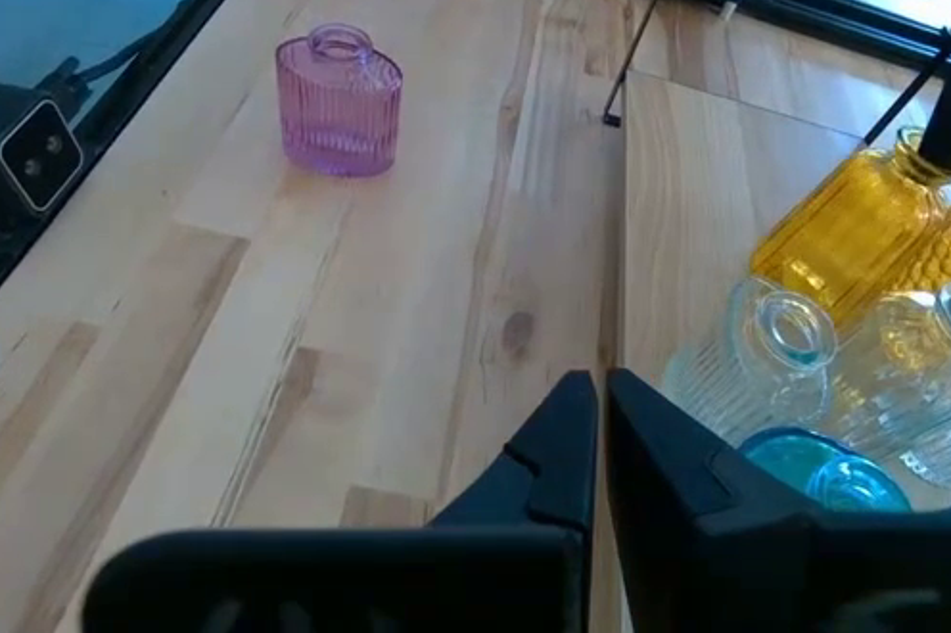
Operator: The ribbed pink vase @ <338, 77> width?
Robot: 66 mm
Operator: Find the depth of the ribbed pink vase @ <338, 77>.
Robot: 337 mm
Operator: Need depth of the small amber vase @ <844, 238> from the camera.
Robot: 308 mm
